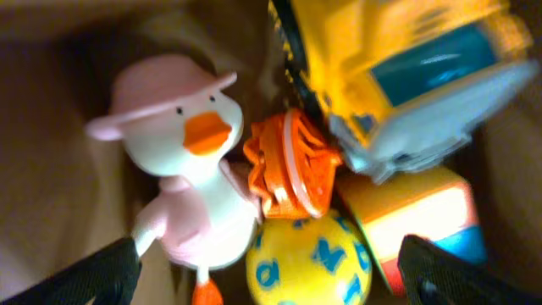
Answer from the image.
What distance is the duck from the robot's fingertips? No need to be exact. -> 6 cm
